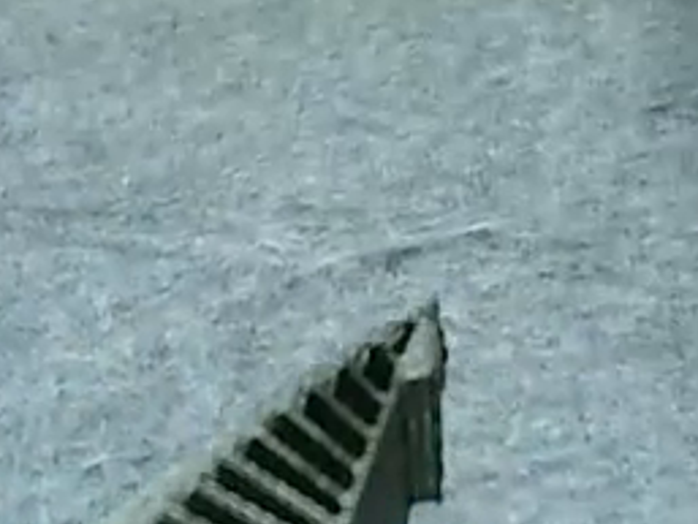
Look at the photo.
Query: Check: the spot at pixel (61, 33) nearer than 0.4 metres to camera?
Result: Yes.
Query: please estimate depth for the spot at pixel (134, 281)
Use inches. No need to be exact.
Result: Around 9 inches.
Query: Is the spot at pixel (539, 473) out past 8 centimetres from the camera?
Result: Yes.
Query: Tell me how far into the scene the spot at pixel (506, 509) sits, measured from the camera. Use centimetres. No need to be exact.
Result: Around 20 centimetres.
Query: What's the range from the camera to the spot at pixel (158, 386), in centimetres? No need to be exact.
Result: Around 23 centimetres.
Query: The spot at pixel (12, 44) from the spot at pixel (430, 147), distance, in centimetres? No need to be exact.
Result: Around 10 centimetres.
